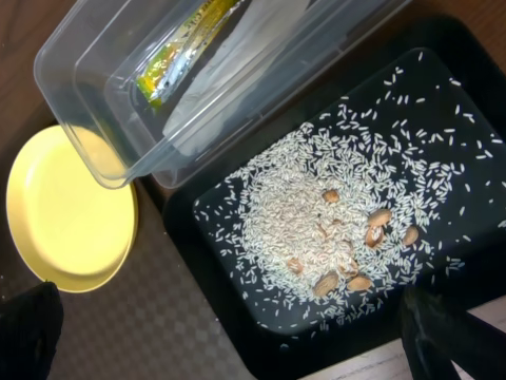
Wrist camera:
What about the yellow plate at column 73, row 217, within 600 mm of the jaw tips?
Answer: yes
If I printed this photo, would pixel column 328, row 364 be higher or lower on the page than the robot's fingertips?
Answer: lower
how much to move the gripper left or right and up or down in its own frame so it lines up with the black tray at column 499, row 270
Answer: right: 200 mm, down: 87 mm
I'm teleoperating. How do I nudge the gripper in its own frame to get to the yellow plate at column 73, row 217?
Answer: left: 179 mm, down: 124 mm, forward: 273 mm
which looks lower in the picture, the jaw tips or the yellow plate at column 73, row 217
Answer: the jaw tips
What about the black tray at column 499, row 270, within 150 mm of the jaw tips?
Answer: no
